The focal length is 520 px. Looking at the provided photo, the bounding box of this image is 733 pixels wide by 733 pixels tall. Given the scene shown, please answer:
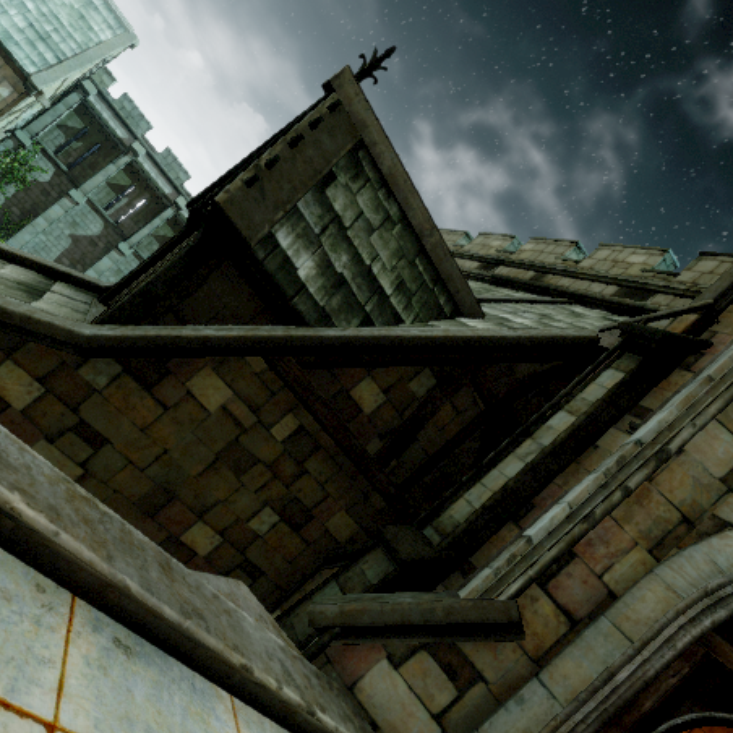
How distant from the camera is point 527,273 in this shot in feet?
54.4

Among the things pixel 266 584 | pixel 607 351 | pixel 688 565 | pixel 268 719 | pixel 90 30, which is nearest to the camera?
pixel 268 719

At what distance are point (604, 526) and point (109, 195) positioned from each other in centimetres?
3384

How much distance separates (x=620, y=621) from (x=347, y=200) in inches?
273

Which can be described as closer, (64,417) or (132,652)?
(132,652)

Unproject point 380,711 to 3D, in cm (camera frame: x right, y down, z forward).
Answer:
(11, 298, 433)

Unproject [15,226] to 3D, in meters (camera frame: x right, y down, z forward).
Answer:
(-20.07, -7.94, 29.07)

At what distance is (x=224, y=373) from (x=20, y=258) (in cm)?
499

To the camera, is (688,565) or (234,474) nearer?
(688,565)

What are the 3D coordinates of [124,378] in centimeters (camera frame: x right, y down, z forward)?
(-317, 17, 660)

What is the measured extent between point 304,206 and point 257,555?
18.2 ft

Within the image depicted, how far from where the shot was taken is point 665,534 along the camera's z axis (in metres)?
4.59

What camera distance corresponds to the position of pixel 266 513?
802cm

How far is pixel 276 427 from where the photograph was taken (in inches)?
302

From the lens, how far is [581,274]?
14795 mm

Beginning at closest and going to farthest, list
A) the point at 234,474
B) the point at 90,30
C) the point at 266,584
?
the point at 234,474, the point at 266,584, the point at 90,30

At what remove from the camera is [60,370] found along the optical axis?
627 centimetres

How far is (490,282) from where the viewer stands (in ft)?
58.3

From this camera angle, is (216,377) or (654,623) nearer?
(654,623)

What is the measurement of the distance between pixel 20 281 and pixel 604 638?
9.11 m

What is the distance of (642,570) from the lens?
452 centimetres

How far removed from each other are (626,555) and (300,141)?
6836 millimetres

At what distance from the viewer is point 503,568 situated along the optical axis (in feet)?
15.5
